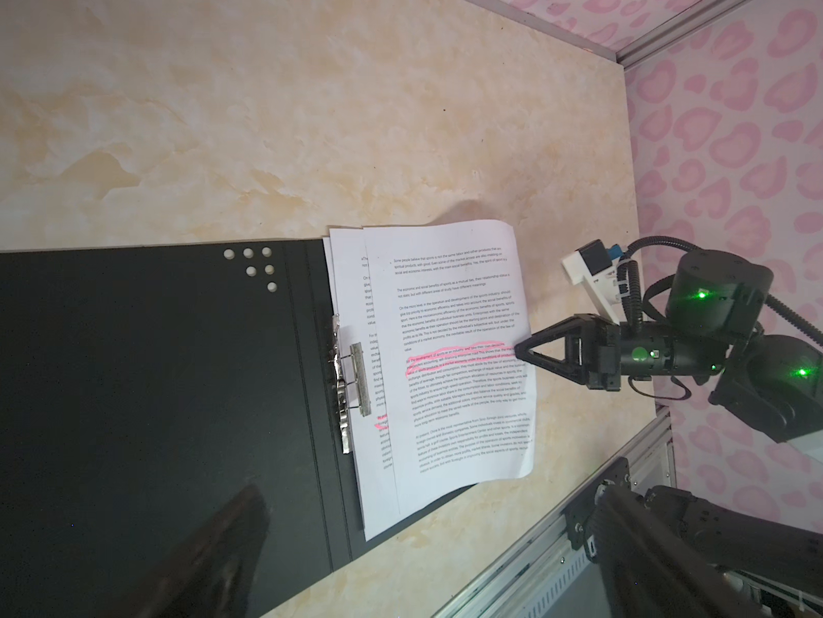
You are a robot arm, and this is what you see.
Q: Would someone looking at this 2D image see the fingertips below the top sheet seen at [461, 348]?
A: Yes
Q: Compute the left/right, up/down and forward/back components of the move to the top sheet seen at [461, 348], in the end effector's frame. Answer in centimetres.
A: right by 4.5 / down by 15.2 / forward by 31.2
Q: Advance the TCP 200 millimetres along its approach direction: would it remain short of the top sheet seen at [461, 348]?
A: Yes
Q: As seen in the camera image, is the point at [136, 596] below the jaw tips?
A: Yes
